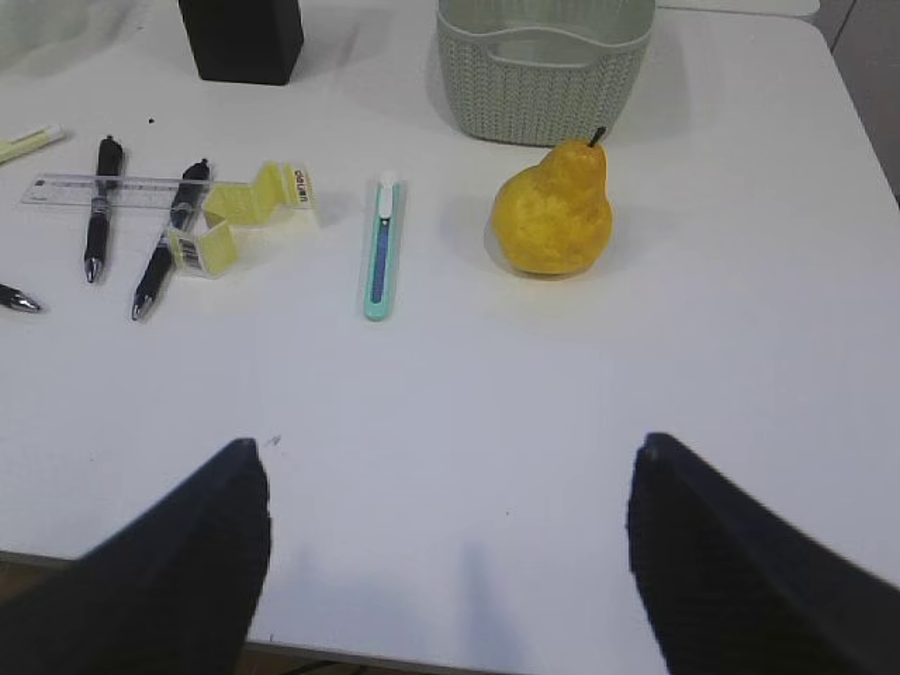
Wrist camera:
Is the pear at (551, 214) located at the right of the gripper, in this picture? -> yep
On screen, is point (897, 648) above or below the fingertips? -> below
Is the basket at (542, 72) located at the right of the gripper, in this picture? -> yep
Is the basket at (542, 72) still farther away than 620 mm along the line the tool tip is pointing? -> nope
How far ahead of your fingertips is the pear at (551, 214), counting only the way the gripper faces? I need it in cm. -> 28.9
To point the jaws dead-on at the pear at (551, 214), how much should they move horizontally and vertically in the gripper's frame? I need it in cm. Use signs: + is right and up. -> [6.7, -4.1]
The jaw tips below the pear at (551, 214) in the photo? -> yep
